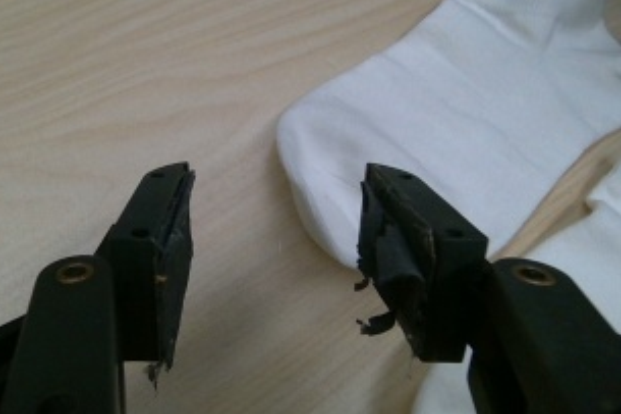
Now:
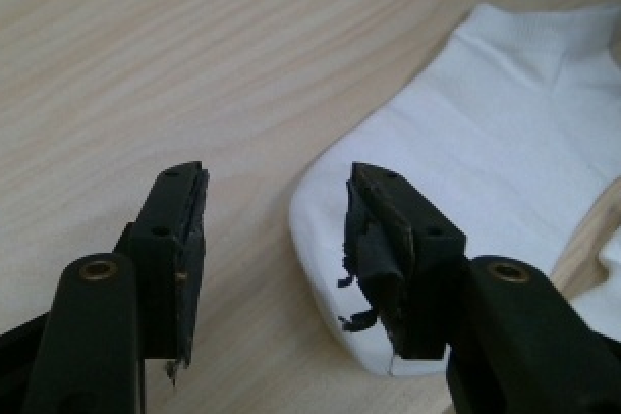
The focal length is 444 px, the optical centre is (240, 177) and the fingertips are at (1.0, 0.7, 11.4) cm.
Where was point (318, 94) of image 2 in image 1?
[316, 40]
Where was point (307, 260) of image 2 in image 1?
[294, 176]
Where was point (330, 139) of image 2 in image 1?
[325, 77]
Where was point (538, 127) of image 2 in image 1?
[529, 81]
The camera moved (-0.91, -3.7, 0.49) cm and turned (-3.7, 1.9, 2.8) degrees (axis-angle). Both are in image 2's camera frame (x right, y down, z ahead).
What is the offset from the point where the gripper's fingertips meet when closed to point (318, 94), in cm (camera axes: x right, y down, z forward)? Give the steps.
Same point in image 1: (316, 40)
Lens distortion: small
With the camera's turn undone = (316, 40) rotated by (3.7, -1.9, -2.8) degrees = (295, 5)
Parallax in y = 5 - 94 = -89 px
Pixels from centre = 5 - 177 = -172 px
Depth = (focal length × move down - pixels from centre × move ahead) / parallax = (444 × (-3.7) - (-172) × 0.49) / (-89) = (-1642.8 - (-84.28)) / (-89) = -1558.52 / (-89) = 17.5 cm
Right of the camera = (x - centre x) × depth / focal length = (318 - 240) × 17.5 / 444 = 3.1 cm
Down from the camera = (y - centre y) × depth / focal length = (94 - 177) × 17.5 / 444 = -3.3 cm
Offset = (right, down, depth) - fingertips = (3.1, -3.3, 17.5) - (1.0, 0.7, 11.4) = (2.1, -4.0, 6.1) cm
Would closing now pinch that exact spot? no
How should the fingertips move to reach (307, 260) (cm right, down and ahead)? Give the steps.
Same point in image 1: (294, 176)
Lens distortion: small
With the camera's turn undone = (294, 176) rotated by (3.7, -1.9, -2.8) degrees = (278, 145)
Parallax in y = 145 - 260 = -115 px
Pixels from centre = 145 - 177 = -32 px
Depth = (focal length × move down - pixels from centre × move ahead) / parallax = (444 × (-3.7) - (-32) × 0.49) / (-115) = (-1642.8 - (-15.68)) / (-115) = -1627.12 / (-115) = 14.1 cm
Right of the camera = (x - centre x) × depth / focal length = (307 - 240) × 14.1 / 444 = 2.1 cm
Down from the camera = (y - centre y) × depth / focal length = (260 - 177) × 14.1 / 444 = 2.6 cm
Offset = (right, down, depth) - fingertips = (2.1, 2.6, 14.1) - (1.0, 0.7, 11.4) = (1.1, 1.9, 2.7) cm
Would closing now pinch that exact spot? no
